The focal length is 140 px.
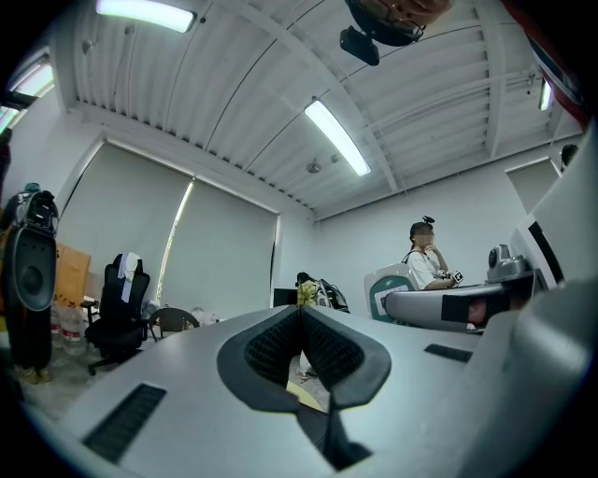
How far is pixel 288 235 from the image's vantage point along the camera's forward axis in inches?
125.80

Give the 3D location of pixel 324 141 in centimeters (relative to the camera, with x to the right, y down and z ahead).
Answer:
(37.8, -148.8, 189.3)

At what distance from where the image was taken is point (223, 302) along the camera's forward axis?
2.118 metres

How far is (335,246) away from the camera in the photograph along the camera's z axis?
3415 millimetres

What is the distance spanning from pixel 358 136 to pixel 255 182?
2047mm

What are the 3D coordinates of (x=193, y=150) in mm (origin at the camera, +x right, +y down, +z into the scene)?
(-1808, -1506, 1848)

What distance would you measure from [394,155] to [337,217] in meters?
1.978

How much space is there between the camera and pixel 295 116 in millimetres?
1532

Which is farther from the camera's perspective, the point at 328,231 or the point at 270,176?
the point at 328,231

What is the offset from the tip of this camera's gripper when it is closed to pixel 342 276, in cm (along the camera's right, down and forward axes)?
(96.0, 81.7, 297.5)

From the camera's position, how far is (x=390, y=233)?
2624 millimetres

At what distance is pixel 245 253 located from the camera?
102.12 inches

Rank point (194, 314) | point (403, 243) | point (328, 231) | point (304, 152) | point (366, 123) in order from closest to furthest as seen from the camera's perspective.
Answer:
point (366, 123) → point (194, 314) → point (304, 152) → point (403, 243) → point (328, 231)

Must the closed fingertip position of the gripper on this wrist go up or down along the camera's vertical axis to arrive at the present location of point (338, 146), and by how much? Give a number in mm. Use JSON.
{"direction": "up", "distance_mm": 1216}

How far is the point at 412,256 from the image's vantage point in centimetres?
100.7

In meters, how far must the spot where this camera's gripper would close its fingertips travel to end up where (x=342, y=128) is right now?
1.838

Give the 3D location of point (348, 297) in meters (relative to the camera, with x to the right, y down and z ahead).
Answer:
(1.065, 1.277, 2.849)

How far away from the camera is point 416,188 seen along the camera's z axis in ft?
7.891

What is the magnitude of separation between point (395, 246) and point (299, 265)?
2.117 metres

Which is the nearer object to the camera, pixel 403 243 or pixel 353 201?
pixel 403 243

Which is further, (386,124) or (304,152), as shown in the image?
(304,152)

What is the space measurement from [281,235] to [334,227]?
142.8cm

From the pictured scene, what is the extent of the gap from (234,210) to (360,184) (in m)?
2.620

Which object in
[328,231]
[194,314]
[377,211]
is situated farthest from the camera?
[328,231]

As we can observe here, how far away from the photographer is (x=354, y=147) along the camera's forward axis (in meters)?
1.533

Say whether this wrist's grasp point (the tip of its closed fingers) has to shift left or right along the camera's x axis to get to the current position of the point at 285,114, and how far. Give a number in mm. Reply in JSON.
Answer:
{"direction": "left", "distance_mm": 198}

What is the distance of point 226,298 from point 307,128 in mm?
2969
